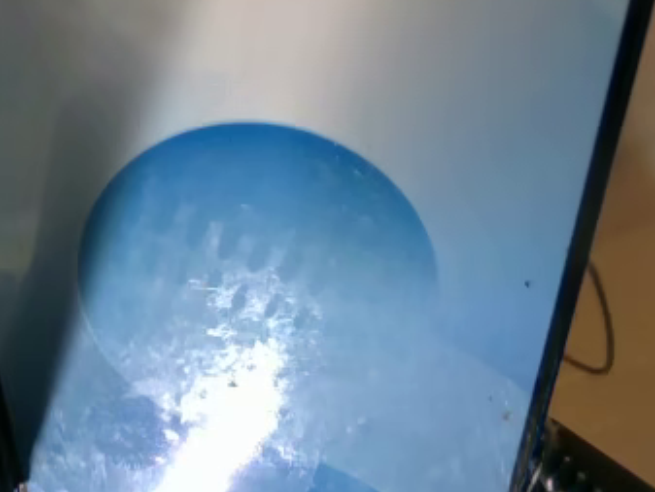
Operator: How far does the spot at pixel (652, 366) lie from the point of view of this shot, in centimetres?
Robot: I'd estimate 88.9 centimetres.
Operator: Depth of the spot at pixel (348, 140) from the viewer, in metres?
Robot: Its depth is about 0.070 metres.
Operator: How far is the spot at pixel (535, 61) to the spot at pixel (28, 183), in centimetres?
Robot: Close to 5.8 centimetres.
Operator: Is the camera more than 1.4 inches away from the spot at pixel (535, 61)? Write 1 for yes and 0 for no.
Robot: 1
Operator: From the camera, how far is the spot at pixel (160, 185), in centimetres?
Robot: I'd say 7.2 centimetres.
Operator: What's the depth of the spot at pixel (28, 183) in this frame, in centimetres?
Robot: About 7.1 centimetres.
